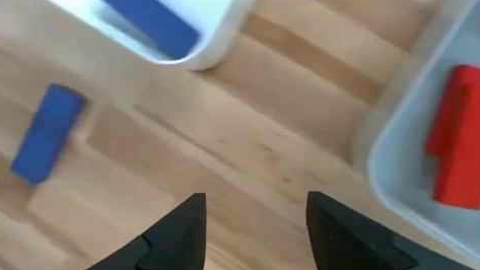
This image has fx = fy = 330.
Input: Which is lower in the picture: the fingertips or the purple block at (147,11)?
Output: The fingertips
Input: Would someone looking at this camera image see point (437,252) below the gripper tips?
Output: Yes
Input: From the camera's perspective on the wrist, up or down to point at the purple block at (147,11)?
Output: Up
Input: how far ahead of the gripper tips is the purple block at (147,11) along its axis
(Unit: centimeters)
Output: 15.3 centimeters
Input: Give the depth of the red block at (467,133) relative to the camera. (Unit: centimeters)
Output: 19.7 centimeters
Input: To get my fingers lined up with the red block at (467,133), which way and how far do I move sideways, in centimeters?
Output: Right: 13.4 centimeters
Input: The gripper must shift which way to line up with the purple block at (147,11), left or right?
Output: Left
